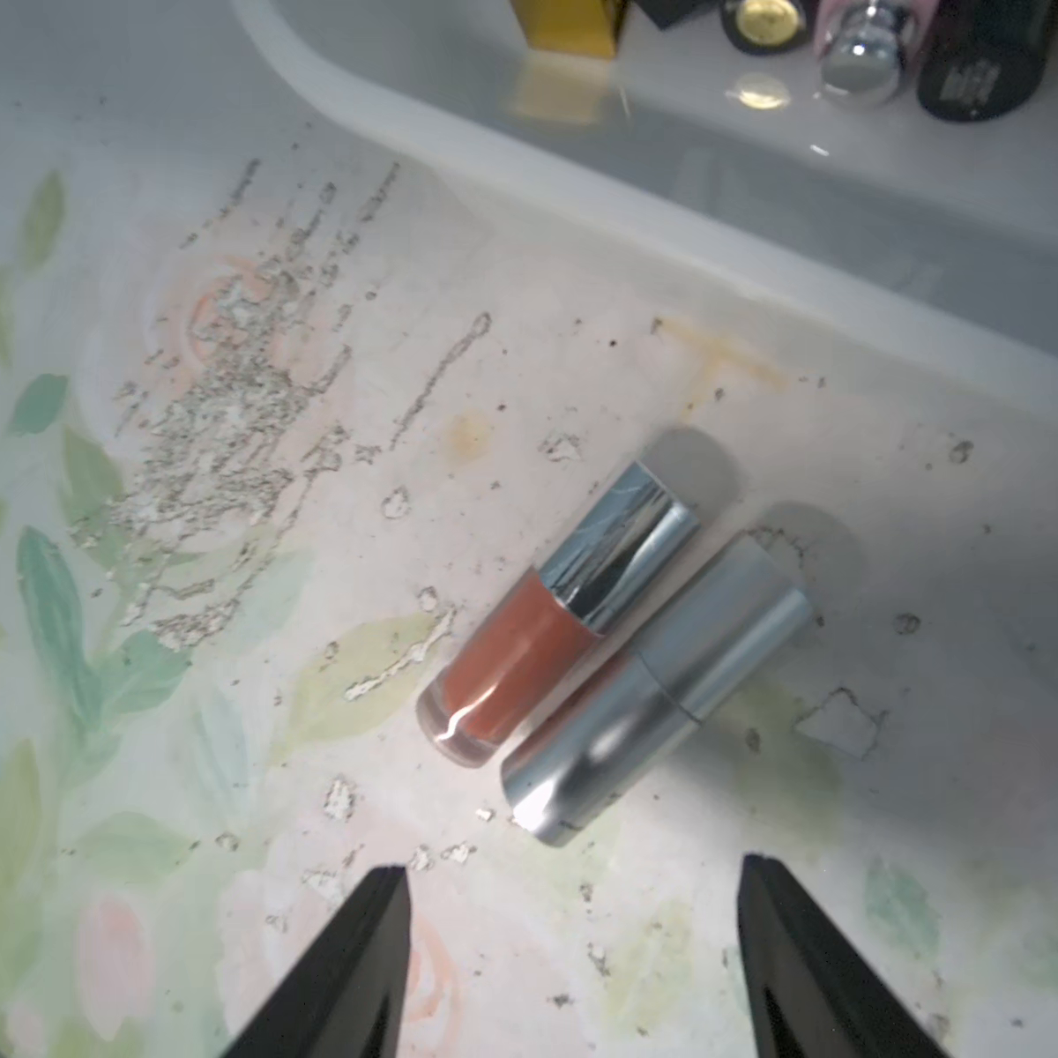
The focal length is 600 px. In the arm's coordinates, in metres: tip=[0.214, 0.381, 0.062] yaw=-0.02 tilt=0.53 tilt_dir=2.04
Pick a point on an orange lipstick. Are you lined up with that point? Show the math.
Orange lipstick: pixel (510, 668)
Where the gripper would land: (602, 807)
Gap right in the picture ≈ -0.021 m
Gap up in the picture ≈ 0.027 m
Picture right, in the arm's axes = (cos(yaw), sin(yaw)) = (cos(-0.02), sin(-0.02)) = (1.000, -0.020)
Picture up, in the arm's axes = (-sin(yaw), cos(yaw)) = (0.020, 1.000)
Move = gap right × picture right + gap up × picture up = -0.021 × (1.000, -0.020) + 0.027 × (0.020, 1.000) = (-0.020, 0.027) m
Target = tip + move = (0.214, 0.381) + (-0.020, 0.027) = (0.194, 0.408) m
Length of the move = √((-0.020)² + 0.027²) = 0.034 m
Lined up (within 0.02 m)? 0.034 ≥ 0.02, so no
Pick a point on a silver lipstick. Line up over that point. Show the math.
Silver lipstick: pixel (658, 697)
Where the gripper would land: (602, 807)
Gap right in the picture ≈ 0.012 m
Gap up in the picture ≈ 0.022 m
Picture right, in the arm's axes = (cos(yaw), sin(yaw)) = (cos(-0.02), sin(-0.02)) = (1.000, -0.020)
Picture up, in the arm's axes = (-sin(yaw), cos(yaw)) = (0.020, 1.000)
Move = gap right × picture right + gap up × picture up = 0.012 × (1.000, -0.020) + 0.022 × (0.020, 1.000) = (0.012, 0.022) m
Target = tip + move = (0.214, 0.381) + (0.012, 0.022) = (0.226, 0.403) m
Length of the move = √(0.012² + 0.022²) = 0.025 m
Lined up to begin with (within 0.02 m)? 0.025 ≥ 0.02, so no
